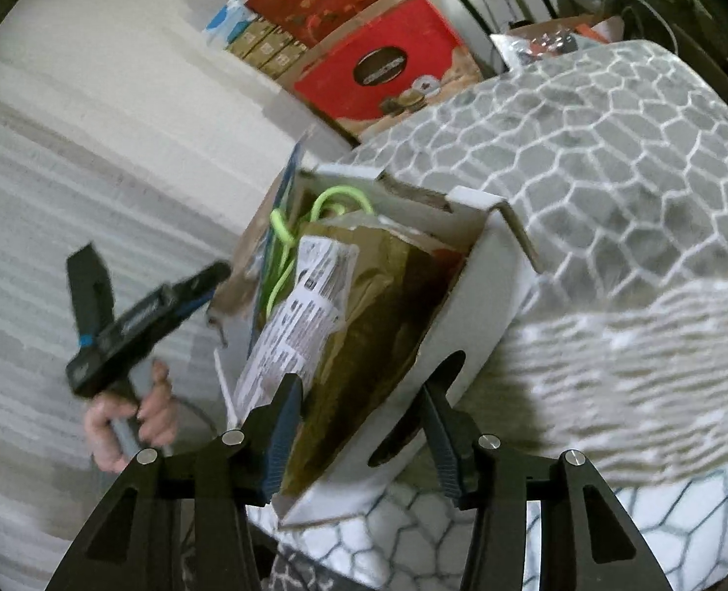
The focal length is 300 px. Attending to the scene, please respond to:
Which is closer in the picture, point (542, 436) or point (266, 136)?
point (542, 436)

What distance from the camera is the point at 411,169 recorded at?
9.71 inches

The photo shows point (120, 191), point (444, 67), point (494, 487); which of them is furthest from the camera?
point (444, 67)

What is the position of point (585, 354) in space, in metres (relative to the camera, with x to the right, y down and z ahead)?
(0.106, 0.027, 0.114)

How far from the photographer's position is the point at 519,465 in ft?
0.206

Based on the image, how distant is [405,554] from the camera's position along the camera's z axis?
12.5cm

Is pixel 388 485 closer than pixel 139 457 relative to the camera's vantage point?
No

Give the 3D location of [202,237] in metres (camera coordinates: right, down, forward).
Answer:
(-0.281, -0.104, 0.471)

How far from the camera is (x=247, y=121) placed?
1.526ft

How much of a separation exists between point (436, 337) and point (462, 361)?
1.05 inches

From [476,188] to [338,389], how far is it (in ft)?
0.542

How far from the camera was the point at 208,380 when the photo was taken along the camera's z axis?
1.808 feet

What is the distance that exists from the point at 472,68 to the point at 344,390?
0.623 metres

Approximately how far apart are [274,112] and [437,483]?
72.0cm

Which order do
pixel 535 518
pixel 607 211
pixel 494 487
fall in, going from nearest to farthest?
1. pixel 494 487
2. pixel 535 518
3. pixel 607 211

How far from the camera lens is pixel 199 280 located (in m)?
0.206

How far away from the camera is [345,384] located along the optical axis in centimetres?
11.0

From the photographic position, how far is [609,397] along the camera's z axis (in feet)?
0.322

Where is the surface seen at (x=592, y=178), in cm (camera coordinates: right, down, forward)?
(13.9, -7.2, 13.5)

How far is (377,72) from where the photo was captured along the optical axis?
47.2 cm

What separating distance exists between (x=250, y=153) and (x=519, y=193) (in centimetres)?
47.6

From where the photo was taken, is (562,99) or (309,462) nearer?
(309,462)
